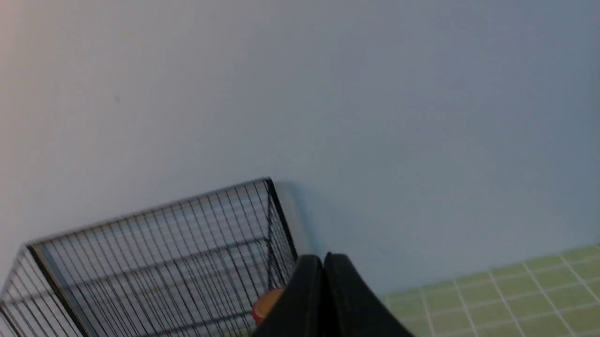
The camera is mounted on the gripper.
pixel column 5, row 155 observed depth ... 54cm
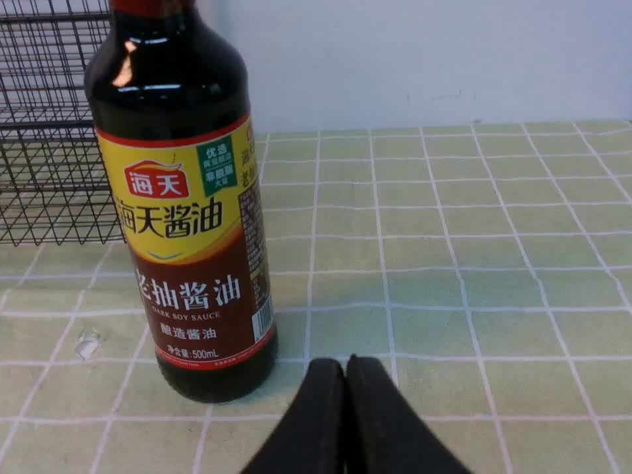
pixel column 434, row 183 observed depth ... 50cm
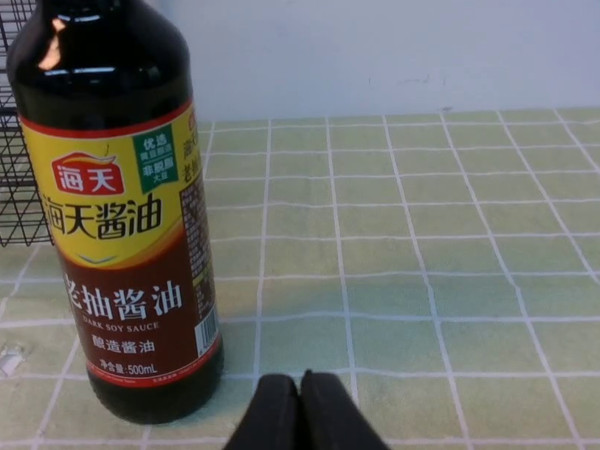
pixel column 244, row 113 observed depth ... 60cm
